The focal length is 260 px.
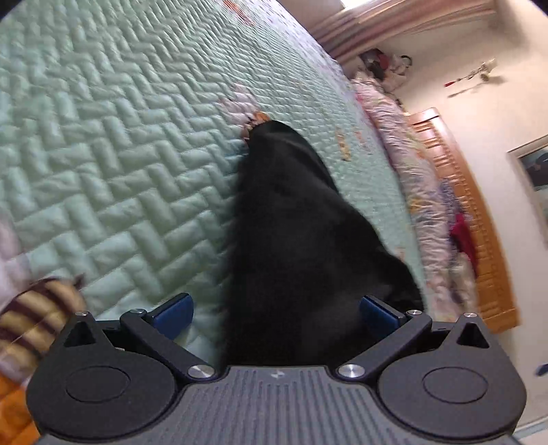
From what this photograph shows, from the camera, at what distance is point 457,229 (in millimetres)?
953

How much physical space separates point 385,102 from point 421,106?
0.78 m

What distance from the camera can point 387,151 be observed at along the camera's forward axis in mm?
1272

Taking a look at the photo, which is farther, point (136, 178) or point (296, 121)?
point (296, 121)

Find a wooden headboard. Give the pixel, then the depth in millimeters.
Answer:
(480, 223), 1293 millimeters

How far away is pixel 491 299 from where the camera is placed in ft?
3.65

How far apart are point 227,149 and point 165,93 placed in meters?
0.06

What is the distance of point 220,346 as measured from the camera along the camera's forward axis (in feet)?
0.40

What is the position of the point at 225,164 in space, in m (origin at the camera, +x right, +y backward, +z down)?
(-0.036, -0.174, -0.051)

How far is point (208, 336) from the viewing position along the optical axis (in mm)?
119

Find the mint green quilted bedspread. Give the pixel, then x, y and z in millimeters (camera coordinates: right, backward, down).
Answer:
[120, 154], at (-81, -110, -42)

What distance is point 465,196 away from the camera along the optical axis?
1.40 metres

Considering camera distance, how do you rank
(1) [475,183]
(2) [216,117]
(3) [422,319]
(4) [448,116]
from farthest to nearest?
(4) [448,116]
(1) [475,183]
(2) [216,117]
(3) [422,319]

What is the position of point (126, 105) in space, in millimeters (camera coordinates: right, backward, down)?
(-90, -119, -78)

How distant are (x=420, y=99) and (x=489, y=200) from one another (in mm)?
1166

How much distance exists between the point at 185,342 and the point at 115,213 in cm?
6.8

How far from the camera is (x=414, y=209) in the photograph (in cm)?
108.8

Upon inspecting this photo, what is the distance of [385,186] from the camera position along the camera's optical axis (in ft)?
2.51

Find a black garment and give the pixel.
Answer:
(301, 240)

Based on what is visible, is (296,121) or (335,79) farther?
(335,79)
